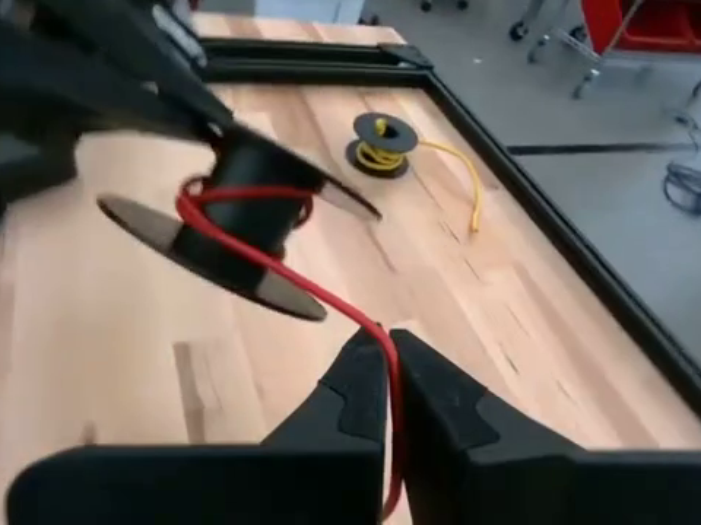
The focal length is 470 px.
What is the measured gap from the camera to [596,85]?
2.916 metres

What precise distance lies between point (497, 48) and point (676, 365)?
9.948 feet

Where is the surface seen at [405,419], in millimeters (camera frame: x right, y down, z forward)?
(10, 29, 87)

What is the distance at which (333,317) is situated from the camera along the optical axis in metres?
0.347

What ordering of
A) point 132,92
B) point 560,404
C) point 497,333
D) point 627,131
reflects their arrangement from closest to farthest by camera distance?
point 132,92, point 560,404, point 497,333, point 627,131

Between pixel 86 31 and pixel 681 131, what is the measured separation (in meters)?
3.357

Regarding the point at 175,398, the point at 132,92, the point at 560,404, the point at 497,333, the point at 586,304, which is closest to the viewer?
the point at 132,92

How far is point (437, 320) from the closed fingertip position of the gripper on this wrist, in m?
0.266

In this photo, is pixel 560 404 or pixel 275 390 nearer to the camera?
pixel 275 390

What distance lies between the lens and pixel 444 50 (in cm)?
277.6

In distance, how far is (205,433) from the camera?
0.270 meters

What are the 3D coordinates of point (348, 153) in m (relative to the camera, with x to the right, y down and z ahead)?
(-0.002, -0.112, 0.490)

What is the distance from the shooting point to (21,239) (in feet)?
1.084

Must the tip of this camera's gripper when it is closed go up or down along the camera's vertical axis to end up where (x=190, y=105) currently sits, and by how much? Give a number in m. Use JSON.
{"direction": "up", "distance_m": 0.059}

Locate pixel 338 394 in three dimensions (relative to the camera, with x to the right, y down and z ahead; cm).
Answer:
(-0.2, 2.0, 7.2)

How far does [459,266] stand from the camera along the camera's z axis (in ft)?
1.361

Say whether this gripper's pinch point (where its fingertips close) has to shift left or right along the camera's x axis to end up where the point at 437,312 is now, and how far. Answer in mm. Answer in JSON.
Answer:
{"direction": "right", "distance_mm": 59}

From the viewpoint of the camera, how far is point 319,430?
0.061 meters

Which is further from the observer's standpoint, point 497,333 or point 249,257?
point 497,333

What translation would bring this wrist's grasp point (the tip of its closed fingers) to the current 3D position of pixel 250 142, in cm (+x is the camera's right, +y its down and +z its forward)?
(-3.5, -5.0, 1.4)

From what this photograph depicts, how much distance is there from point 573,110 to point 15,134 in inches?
113.82

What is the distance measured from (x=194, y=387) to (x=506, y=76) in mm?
2843

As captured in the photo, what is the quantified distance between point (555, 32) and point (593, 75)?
1.735ft

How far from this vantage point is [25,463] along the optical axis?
240 millimetres

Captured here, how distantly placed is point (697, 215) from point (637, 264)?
2.091ft

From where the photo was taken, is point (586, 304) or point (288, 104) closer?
point (586, 304)

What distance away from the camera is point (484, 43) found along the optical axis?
9.773 feet
